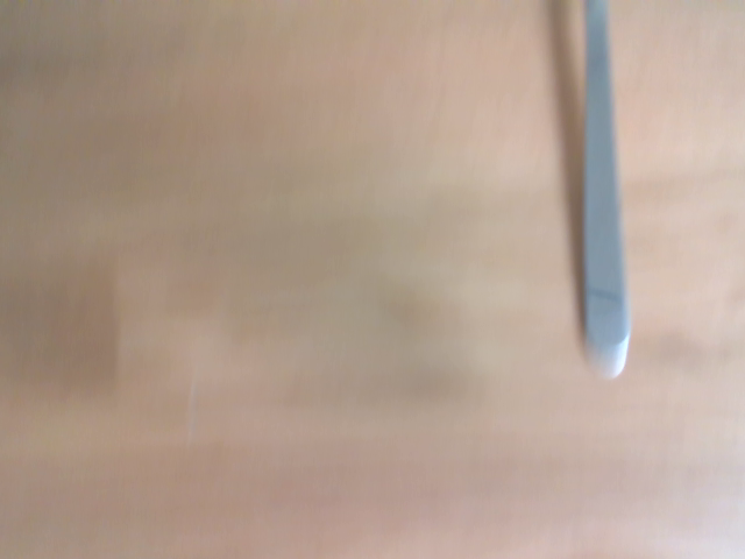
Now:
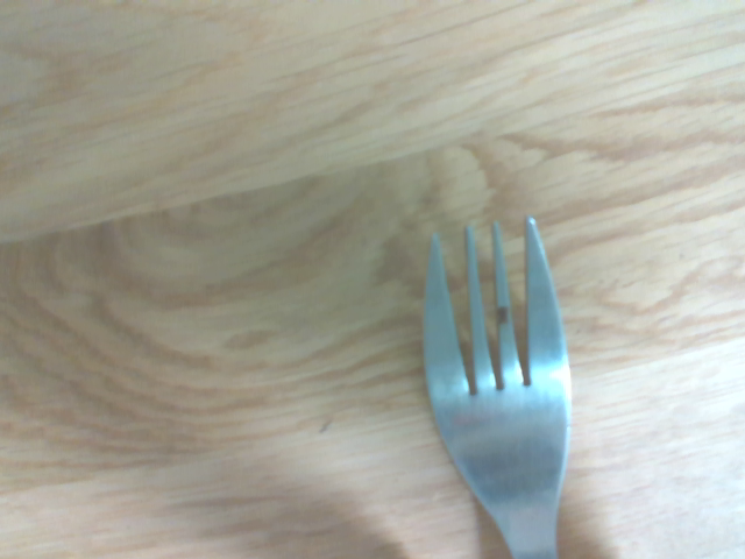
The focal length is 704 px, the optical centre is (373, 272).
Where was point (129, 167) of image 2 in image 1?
out of view
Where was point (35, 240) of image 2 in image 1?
out of view
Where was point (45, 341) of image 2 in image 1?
out of view
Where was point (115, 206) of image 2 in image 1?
out of view
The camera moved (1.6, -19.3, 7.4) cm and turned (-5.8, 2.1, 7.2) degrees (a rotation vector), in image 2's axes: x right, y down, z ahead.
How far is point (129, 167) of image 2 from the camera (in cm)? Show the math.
Same point in image 1: out of view, so can't triangulate
Depth by eye ≈ 14.3 cm
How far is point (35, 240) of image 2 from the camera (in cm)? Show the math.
Same point in image 1: out of view, so can't triangulate
Depth by eye ≈ 14.4 cm
